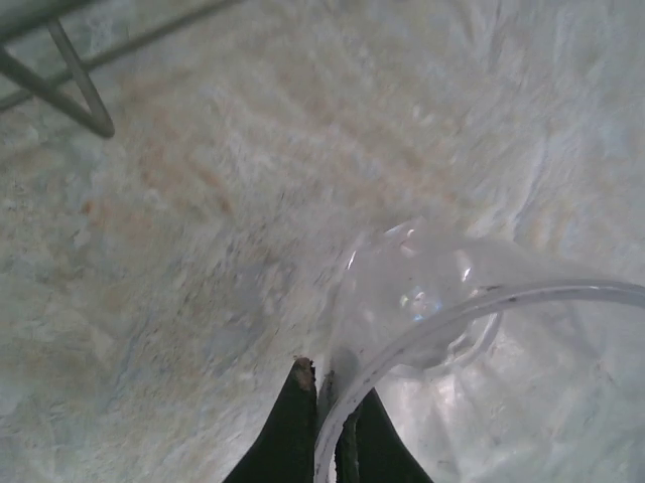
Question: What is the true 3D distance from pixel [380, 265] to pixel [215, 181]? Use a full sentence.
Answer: As the crow flies, pixel [380, 265] to pixel [215, 181] is 3.0 in.

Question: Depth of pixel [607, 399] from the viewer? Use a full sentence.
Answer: Pixel [607, 399] has a depth from the camera of 6.6 in.

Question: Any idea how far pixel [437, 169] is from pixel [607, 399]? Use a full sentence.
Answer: The real-world distance between pixel [437, 169] and pixel [607, 399] is approximately 4.8 in.

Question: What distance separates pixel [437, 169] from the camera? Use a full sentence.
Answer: Pixel [437, 169] has a depth from the camera of 6.6 in.

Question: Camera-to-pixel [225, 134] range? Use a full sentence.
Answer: By my estimate, pixel [225, 134] is 6.4 in from the camera.

